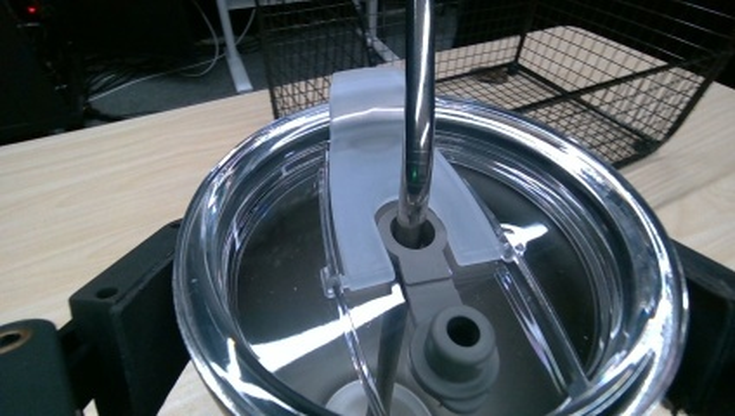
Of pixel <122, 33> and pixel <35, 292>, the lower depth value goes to pixel <35, 292>.
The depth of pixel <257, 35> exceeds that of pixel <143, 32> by 0.51 m.
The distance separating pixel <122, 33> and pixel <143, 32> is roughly 0.11 m.
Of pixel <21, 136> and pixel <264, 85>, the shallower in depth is pixel <21, 136>.
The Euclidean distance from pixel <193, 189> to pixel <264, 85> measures 1.52 m.
